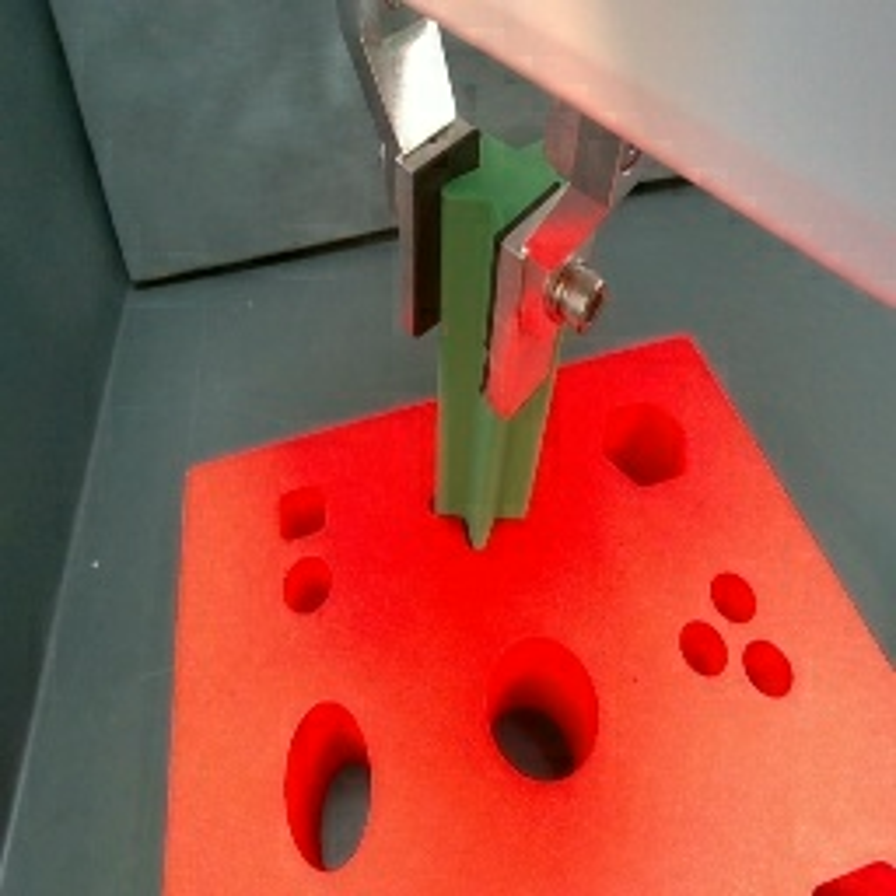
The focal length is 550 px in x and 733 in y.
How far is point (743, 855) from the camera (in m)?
0.154
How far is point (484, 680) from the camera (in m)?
0.182
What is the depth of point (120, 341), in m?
0.352
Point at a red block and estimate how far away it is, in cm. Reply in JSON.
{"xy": [722, 708], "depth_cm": 17.2}
